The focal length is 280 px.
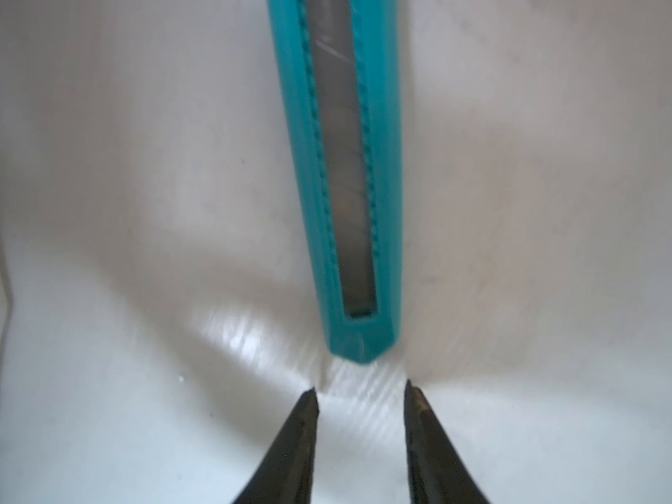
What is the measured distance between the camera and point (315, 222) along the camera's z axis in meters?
0.080

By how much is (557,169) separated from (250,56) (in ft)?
0.301

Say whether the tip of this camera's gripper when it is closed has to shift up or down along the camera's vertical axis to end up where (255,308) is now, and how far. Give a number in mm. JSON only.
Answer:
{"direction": "up", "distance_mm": 32}

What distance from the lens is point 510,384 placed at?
0.104 metres

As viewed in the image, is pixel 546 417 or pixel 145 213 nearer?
pixel 145 213

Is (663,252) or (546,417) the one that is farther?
(546,417)

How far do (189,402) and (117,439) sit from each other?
2.8 cm

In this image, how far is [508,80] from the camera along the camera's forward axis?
2.90 inches

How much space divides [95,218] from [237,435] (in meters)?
0.085

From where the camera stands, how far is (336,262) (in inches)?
3.42

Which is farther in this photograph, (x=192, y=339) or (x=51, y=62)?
(x=192, y=339)

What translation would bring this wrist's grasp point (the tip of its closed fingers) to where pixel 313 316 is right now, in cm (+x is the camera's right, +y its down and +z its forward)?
(-1.5, -2.9, 0.3)

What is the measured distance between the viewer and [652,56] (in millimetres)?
71

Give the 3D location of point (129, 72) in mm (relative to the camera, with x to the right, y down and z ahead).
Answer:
(-51, -42, 74)

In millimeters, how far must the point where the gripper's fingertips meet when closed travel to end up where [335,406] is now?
16

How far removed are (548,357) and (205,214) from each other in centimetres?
12.7

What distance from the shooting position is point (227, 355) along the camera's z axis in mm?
103

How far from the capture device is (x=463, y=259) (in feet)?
0.298

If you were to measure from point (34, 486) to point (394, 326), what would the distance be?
0.143m

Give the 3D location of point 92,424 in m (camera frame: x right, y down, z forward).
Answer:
(-0.085, 0.056, 0.107)

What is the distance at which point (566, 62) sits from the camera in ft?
0.236

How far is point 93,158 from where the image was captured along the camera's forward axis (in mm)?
80

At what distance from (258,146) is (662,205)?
0.126m

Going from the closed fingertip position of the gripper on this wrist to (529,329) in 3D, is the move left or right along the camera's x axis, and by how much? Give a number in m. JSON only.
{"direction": "right", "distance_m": 0.062}

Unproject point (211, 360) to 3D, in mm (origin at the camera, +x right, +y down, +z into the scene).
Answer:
(-43, 36, 103)
